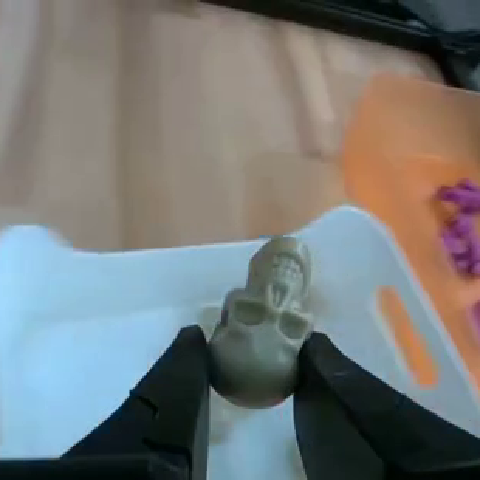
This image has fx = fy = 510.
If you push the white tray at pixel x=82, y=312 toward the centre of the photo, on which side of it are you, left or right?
Left.
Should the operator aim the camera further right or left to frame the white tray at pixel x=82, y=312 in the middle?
Left.
